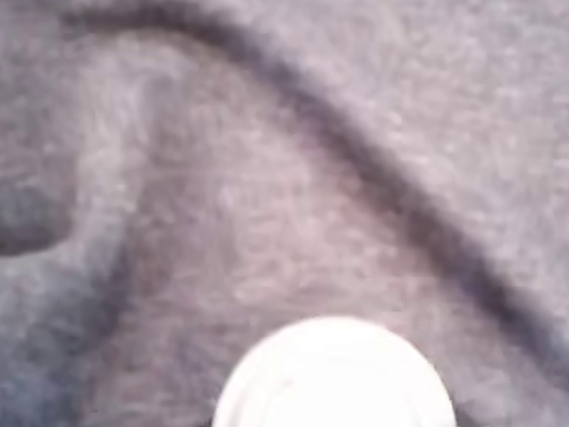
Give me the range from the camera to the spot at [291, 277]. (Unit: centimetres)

approx. 14.6 centimetres

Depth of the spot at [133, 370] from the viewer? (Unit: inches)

approx. 5.5 inches

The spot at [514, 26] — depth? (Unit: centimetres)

approx. 16.1 centimetres

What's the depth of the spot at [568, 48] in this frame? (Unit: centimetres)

approx. 16.0 centimetres

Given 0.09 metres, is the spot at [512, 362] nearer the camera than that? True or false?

false

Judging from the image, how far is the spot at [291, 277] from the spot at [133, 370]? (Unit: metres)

approx. 0.036 metres

